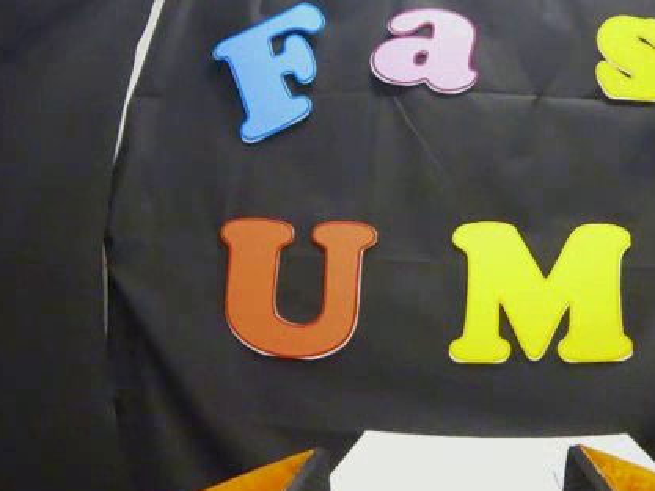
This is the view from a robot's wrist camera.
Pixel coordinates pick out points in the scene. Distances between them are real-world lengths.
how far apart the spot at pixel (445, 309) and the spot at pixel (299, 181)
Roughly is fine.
roughly 16 inches

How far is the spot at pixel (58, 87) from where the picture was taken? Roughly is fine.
roughly 35 inches

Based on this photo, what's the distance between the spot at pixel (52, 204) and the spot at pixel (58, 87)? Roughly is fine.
roughly 10 inches

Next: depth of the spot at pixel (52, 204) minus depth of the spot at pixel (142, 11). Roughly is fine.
roughly -6 inches

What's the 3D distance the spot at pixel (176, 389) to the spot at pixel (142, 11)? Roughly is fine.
roughly 38 inches

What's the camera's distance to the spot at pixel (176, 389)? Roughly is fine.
roughly 39 inches

